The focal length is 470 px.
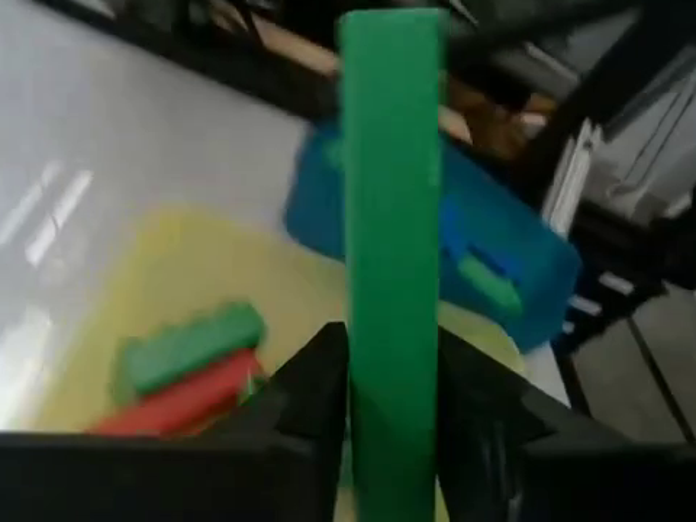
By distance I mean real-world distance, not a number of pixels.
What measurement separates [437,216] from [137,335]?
14.9 centimetres

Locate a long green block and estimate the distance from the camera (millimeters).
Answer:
(390,203), 76 millimeters

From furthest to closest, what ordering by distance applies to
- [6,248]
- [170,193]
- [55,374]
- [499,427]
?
[170,193], [6,248], [55,374], [499,427]

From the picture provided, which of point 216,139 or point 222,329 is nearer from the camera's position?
point 222,329

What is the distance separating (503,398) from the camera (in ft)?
0.229

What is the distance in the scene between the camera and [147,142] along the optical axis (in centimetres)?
30.9

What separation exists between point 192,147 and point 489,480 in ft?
1.019

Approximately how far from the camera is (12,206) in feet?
0.760

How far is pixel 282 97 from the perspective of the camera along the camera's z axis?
1.309 ft

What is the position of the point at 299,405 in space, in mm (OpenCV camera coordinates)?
(-7, 21, 67)

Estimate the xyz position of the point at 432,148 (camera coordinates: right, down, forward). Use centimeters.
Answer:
(1.3, -1.8, 7.5)

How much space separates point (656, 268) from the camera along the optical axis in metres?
0.536

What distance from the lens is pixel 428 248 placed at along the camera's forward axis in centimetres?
7.7

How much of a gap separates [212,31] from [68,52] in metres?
0.117

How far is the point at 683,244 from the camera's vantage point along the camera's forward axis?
52.9cm

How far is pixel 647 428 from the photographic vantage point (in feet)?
5.493

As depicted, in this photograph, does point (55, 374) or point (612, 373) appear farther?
point (612, 373)

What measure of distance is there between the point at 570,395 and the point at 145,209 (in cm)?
32.1
